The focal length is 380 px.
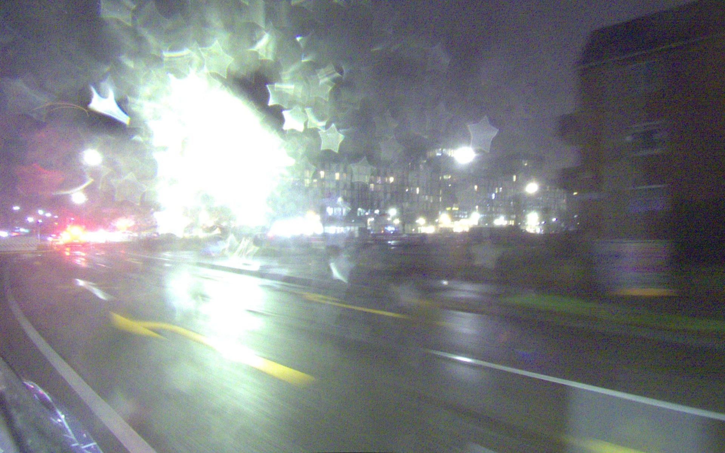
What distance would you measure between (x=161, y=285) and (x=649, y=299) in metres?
11.1

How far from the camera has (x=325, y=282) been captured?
10.3 m

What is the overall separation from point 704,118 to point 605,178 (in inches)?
160

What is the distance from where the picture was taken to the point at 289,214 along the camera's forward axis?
7097 cm

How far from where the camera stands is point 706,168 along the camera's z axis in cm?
1564

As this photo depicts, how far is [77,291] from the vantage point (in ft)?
31.5

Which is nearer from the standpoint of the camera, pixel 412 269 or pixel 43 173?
pixel 412 269

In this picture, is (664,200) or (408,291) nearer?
(408,291)

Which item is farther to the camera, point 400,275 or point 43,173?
point 43,173

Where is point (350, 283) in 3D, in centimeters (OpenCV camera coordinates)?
(-17, 148, 984)

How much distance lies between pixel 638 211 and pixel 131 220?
39090 millimetres

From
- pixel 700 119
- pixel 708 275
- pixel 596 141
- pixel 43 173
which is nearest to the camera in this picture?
pixel 708 275

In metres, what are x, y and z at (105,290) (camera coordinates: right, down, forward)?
(-6.48, 1.64, 9.73)

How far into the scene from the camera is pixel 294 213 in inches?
2862

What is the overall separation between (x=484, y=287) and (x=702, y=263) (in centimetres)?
466

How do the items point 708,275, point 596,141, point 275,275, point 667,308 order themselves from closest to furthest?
point 667,308 → point 708,275 → point 275,275 → point 596,141

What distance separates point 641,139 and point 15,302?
26.8m

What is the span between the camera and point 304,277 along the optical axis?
11610 millimetres

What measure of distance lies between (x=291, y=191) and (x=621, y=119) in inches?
2647

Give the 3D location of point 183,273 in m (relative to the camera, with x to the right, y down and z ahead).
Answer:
(-6.45, 1.74, 13.99)

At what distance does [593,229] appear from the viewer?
18.2 metres

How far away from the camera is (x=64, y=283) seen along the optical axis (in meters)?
11.2

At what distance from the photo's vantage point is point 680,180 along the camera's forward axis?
16193 mm
